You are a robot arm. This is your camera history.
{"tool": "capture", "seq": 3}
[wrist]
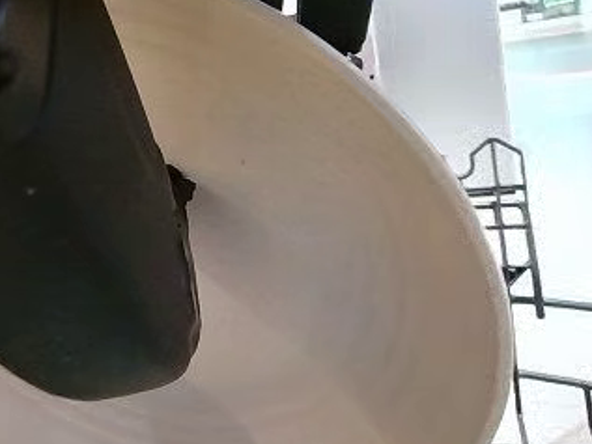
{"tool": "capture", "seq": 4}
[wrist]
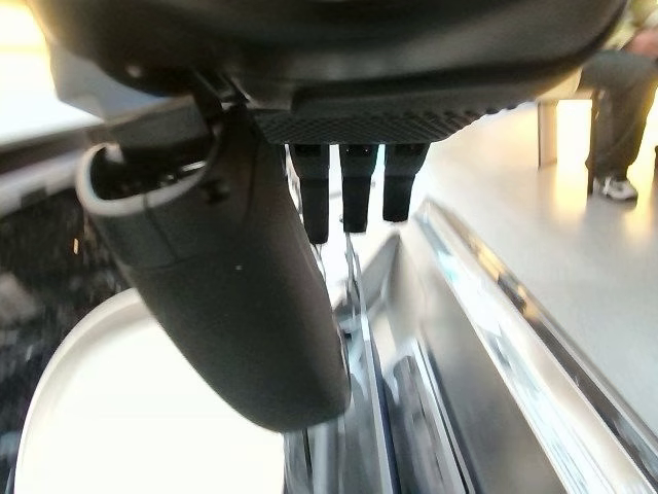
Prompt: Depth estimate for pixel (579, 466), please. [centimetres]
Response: 15.7 centimetres.

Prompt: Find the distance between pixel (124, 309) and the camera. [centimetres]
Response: The depth is 23.4 centimetres.

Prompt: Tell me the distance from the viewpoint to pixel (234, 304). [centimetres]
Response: Around 6.2 centimetres.

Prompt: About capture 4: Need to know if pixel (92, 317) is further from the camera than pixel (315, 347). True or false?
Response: true

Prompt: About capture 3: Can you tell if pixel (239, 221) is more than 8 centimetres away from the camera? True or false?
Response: true

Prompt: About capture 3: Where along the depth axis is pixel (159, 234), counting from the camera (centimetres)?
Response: The camera is 7.4 centimetres from pixel (159, 234).

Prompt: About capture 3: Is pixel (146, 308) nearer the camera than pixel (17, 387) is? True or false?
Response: true

